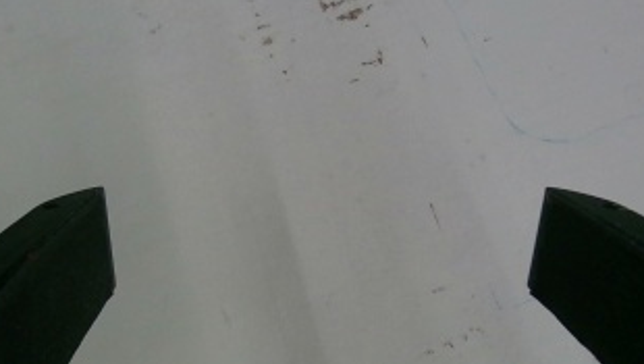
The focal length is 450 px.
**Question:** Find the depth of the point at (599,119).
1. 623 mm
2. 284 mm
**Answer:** 2. 284 mm

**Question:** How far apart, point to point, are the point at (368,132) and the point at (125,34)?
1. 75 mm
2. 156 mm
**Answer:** 2. 156 mm

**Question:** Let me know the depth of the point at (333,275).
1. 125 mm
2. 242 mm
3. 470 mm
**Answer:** 2. 242 mm

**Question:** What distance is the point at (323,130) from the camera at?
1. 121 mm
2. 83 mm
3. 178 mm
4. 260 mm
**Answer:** 4. 260 mm

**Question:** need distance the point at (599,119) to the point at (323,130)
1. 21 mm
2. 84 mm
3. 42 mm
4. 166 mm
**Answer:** 4. 166 mm

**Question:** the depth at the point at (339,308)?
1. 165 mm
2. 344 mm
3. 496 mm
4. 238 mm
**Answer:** 4. 238 mm

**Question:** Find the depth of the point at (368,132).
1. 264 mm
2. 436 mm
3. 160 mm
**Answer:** 1. 264 mm

